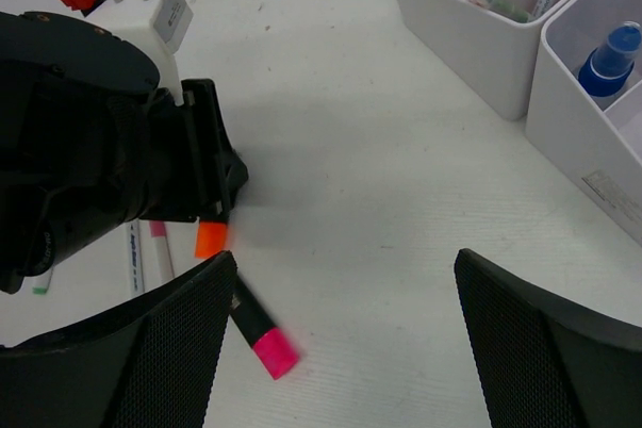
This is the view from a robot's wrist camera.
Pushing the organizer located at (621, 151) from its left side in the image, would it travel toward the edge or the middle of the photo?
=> The edge
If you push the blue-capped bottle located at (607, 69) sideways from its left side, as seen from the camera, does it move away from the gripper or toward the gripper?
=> Away from the gripper
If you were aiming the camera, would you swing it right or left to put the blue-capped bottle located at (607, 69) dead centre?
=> Right
